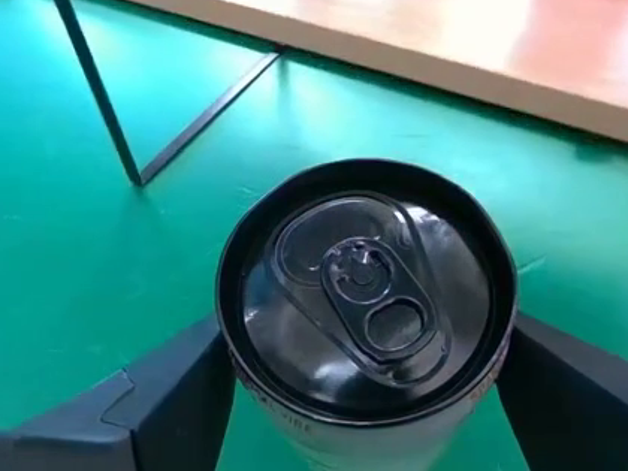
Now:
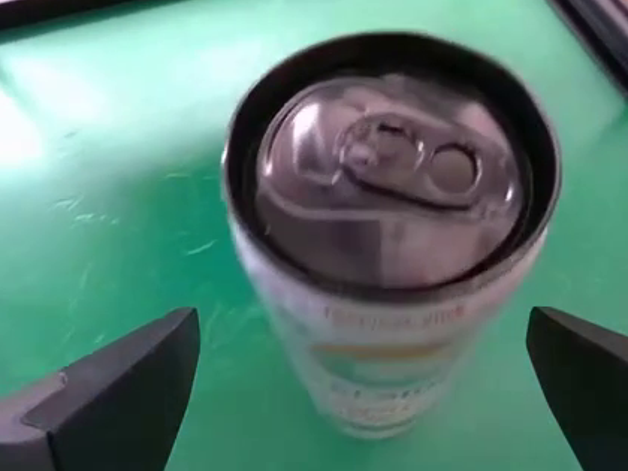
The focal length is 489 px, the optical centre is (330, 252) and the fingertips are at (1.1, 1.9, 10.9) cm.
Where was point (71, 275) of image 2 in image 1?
[209, 240]
